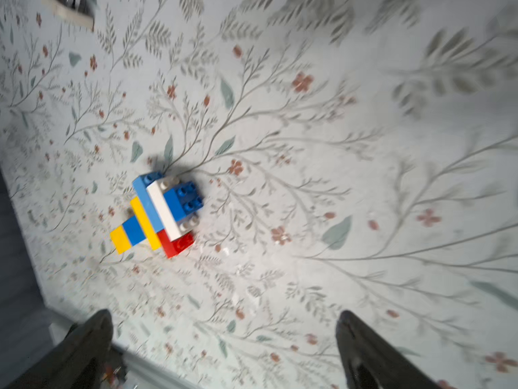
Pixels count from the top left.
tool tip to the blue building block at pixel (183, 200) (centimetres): 16.3
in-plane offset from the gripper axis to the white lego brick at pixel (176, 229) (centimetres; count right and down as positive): -5.6, 5.5
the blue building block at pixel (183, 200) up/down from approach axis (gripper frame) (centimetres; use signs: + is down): 2.8
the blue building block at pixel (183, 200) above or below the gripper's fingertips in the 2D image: above
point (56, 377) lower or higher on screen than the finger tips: lower
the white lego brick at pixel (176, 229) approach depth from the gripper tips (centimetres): 14.0
